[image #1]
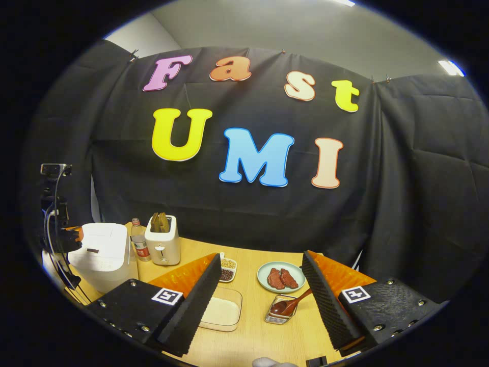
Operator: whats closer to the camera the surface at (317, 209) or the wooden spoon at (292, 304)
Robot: the wooden spoon at (292, 304)
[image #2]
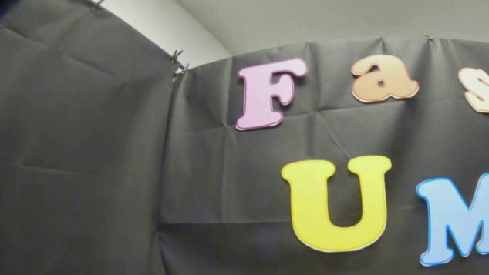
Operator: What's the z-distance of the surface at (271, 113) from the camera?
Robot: 94cm
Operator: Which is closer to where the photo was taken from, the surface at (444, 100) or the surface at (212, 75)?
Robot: the surface at (444, 100)
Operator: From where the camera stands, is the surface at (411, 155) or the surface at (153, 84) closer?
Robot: the surface at (411, 155)
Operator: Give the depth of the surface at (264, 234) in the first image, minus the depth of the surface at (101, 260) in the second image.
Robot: 26cm
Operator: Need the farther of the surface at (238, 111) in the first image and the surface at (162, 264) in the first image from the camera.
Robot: the surface at (238, 111) in the first image
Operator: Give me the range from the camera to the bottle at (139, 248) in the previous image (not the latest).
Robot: 51cm
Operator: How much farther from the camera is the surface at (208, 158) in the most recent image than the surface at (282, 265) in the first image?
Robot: 33cm
